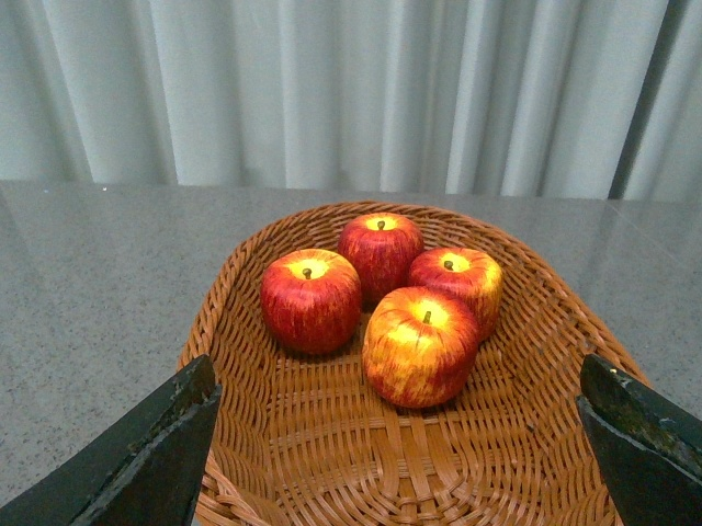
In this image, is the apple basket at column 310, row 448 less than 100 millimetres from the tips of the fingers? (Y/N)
N.
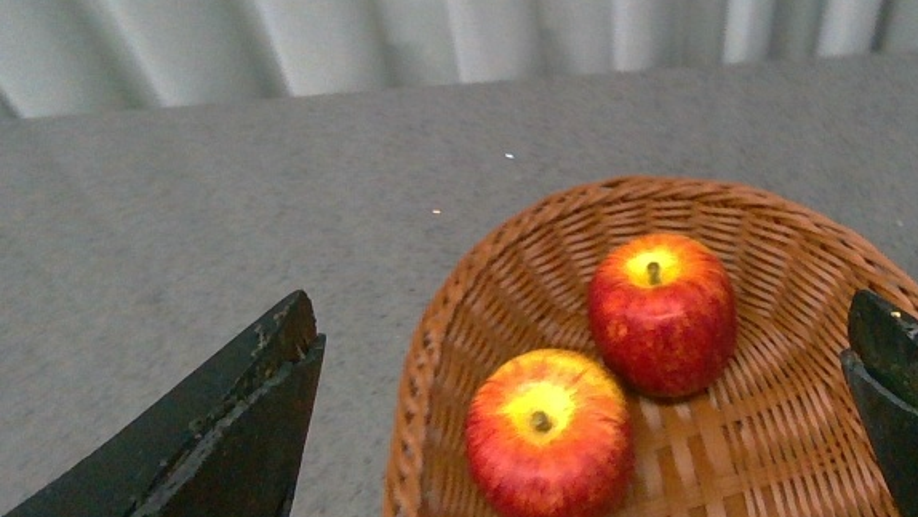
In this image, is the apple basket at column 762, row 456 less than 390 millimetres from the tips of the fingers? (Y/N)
Y.
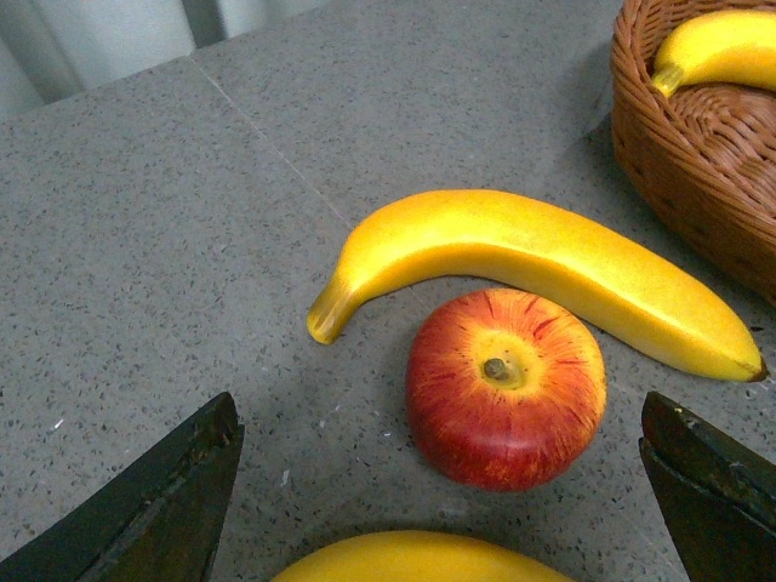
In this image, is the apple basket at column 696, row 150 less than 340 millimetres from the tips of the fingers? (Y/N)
Y.
